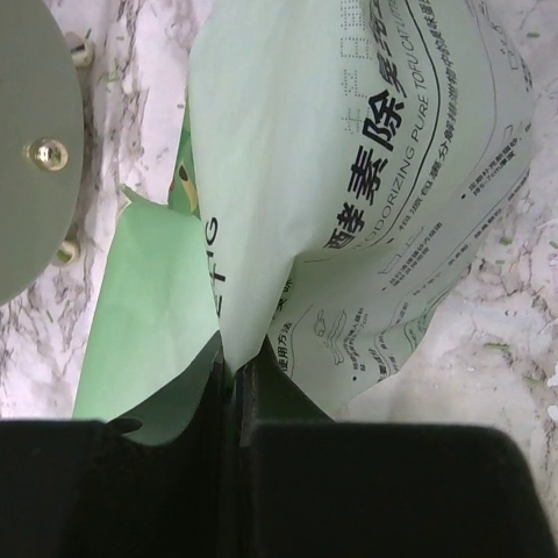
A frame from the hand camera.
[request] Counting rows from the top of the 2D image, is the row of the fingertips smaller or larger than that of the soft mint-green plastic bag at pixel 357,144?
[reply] larger
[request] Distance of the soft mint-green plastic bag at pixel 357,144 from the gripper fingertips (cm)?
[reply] 7.5
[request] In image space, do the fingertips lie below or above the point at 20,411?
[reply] above
